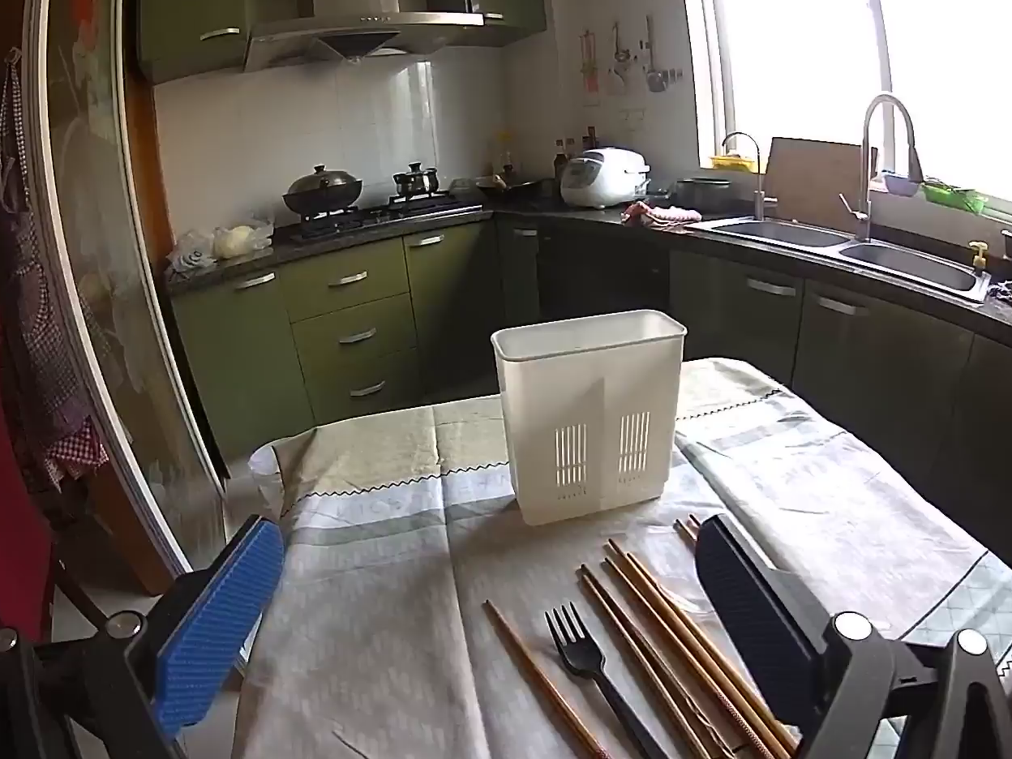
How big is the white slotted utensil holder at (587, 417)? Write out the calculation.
Actual size ~ 16.6 cm
Edges: (586, 317), (612, 509)
Size in the image = sqrt((612 - 586)**2 + (509 - 317)**2) = 194 px
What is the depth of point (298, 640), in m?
0.313
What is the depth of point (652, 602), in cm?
31.9
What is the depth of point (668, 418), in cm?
38.3
